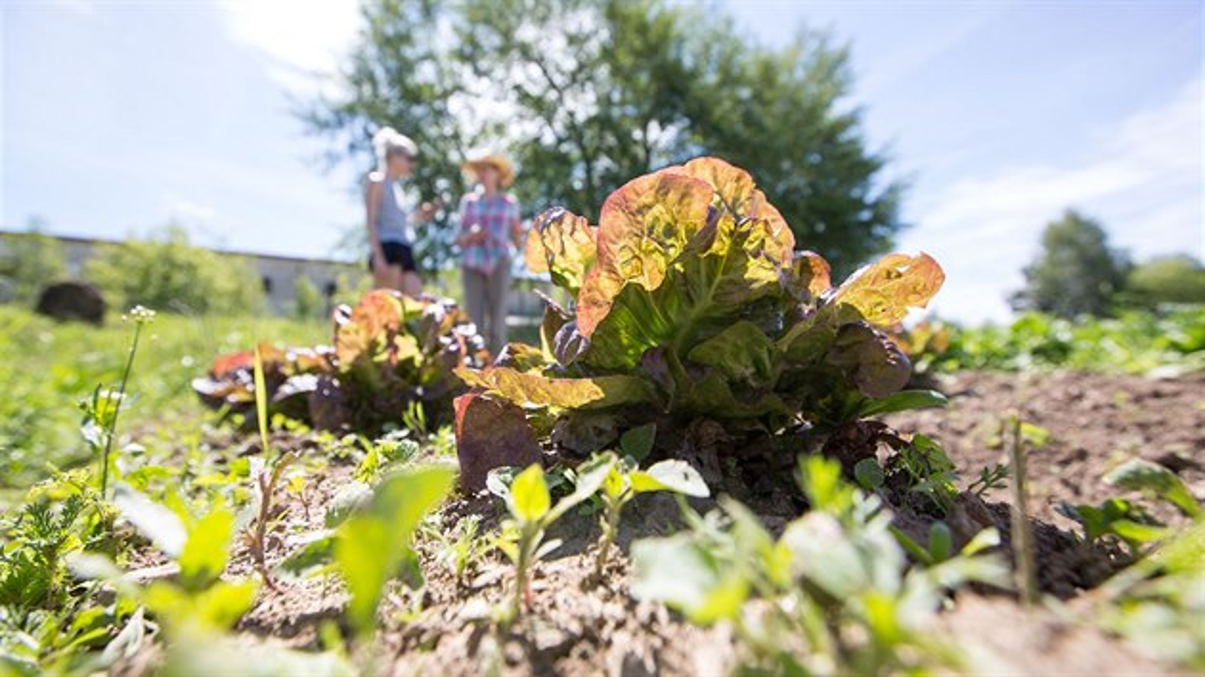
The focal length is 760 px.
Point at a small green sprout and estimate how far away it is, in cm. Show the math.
Position in the image: (111, 402)
Edge pixels: (102, 496), (140, 306)
Span in the image = √((140 − 102)² + (496 − 306)²) = 194 px
Actual span ≈ 13.1 cm
Depth = focal length × actual span / span in the image = 760 × 13.1 / 194 = 51.3 cm
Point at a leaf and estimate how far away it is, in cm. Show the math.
Position in the image: (559, 389)
Edge pixels: (458, 373), (651, 394)
Span in the image = √((651 − 458)² + (394 − 373)²) = 194 px
Actual span ≈ 11.0 cm
Depth = focal length × actual span / span in the image = 760 × 11.0 / 194 = 43.1 cm
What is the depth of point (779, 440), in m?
0.467
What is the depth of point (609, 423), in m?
0.450
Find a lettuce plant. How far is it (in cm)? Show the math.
Position in the image: (695, 322)
Edge pixels: (461, 371), (936, 291)
Span in the image = √((936 − 461)² + (371 − 291)²) = 482 px
Actual span ≈ 27.9 cm
Depth = focal length × actual span / span in the image = 760 × 27.9 / 482 = 44.0 cm
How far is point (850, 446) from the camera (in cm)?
45.6
